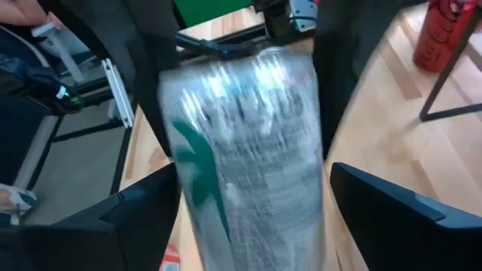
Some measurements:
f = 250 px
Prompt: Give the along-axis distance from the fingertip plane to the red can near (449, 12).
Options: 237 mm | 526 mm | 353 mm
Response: 237 mm

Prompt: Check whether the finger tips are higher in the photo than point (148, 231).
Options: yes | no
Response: yes

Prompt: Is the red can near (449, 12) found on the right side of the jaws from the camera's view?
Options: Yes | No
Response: Yes

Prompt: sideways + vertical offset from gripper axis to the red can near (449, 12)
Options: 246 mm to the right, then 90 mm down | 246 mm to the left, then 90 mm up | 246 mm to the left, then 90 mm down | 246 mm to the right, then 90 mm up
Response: 246 mm to the right, then 90 mm up

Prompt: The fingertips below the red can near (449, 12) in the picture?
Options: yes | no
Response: yes

